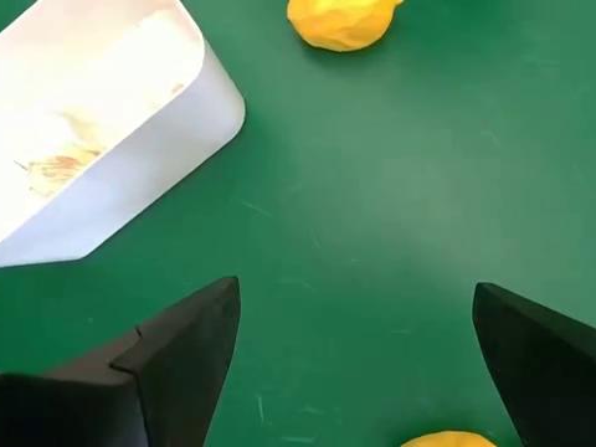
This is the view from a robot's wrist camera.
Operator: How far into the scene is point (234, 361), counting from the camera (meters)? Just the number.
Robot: 0.264
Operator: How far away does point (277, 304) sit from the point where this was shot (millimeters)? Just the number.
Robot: 261
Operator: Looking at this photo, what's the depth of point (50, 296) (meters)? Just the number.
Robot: 0.306
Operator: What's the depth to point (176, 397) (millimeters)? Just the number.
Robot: 71
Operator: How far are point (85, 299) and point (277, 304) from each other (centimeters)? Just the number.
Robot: 14.4
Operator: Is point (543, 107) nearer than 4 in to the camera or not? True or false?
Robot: false
